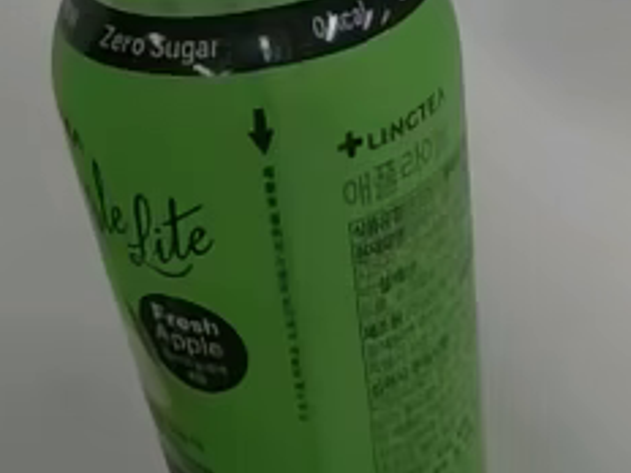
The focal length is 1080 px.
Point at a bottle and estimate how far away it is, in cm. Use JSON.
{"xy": [262, 112], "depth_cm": 14.0}
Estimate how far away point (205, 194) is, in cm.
14.6
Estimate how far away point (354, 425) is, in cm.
17.2
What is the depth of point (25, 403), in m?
0.311
